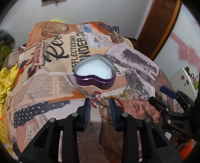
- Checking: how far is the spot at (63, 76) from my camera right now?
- 180 millimetres
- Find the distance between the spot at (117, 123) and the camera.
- 66 millimetres
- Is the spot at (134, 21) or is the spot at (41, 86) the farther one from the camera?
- the spot at (134, 21)
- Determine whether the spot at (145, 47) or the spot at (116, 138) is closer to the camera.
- the spot at (116, 138)
